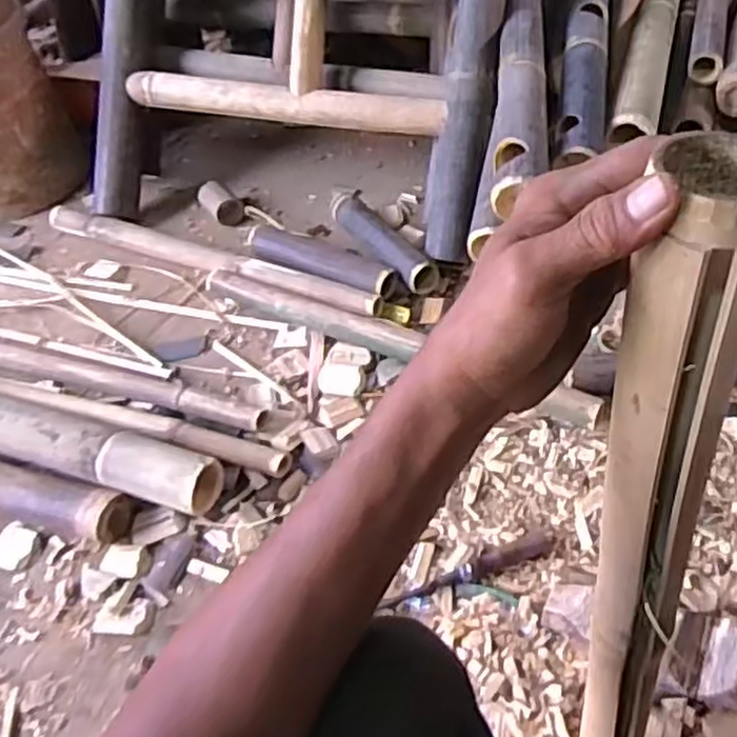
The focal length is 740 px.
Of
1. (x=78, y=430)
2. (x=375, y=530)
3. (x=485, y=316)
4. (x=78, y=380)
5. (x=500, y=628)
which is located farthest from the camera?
(x=78, y=380)

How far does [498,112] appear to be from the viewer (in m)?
0.966

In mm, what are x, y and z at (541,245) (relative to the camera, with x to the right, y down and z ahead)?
(70, -49, 283)

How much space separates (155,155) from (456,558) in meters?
1.004

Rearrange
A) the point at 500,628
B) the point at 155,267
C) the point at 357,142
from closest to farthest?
1. the point at 500,628
2. the point at 155,267
3. the point at 357,142

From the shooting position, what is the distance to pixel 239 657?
0.343 meters

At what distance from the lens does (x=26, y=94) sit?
136.2cm

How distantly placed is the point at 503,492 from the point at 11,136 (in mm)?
1048

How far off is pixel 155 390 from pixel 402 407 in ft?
2.746

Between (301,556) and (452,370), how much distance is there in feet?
0.354

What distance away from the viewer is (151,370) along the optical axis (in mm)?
1141

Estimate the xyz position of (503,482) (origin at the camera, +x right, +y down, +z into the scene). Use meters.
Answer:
(0.178, 0.143, 0.928)

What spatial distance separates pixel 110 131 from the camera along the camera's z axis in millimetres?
1331

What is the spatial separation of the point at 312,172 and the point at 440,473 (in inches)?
46.26

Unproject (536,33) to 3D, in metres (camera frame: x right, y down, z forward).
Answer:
(0.255, -0.500, 1.052)

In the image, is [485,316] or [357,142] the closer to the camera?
[485,316]

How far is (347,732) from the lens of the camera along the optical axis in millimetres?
380

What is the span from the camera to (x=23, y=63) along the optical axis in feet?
4.436

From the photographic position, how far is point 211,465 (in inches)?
37.07

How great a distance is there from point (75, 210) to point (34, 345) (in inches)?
12.17

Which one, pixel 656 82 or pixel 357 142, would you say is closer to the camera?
pixel 656 82

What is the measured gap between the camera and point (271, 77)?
50.56 inches

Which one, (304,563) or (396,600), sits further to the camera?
(396,600)
